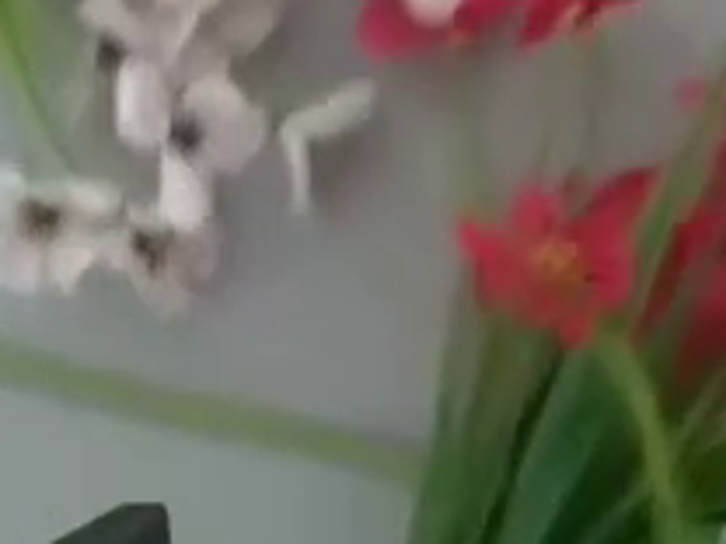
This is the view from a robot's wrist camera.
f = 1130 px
What's the 3D distance the spot at 706,444 to the spot at 668,277 (centimetres)? Return JSON.
=> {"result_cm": 2.9}
Could you estimate how far the spot at 706,444 is from the camera (centimetres)? Return JSON.
=> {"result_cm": 18.5}
What depth would a depth sensor at the camera report for the spot at 668,277 (centimetres)? Return JSON.
=> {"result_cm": 18.3}
Give me the range from the camera to the spot at 696,388. Answer in centimetres. Return JSON.
=> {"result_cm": 18.7}
The spot at 162,183 and the spot at 40,95: which of them is farther from the lens? Return JSON.
=> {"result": "spot at 40,95"}
I'd like the distance from the camera to the spot at 22,116. Answer in centimetres. Return JSON.
=> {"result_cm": 26.6}
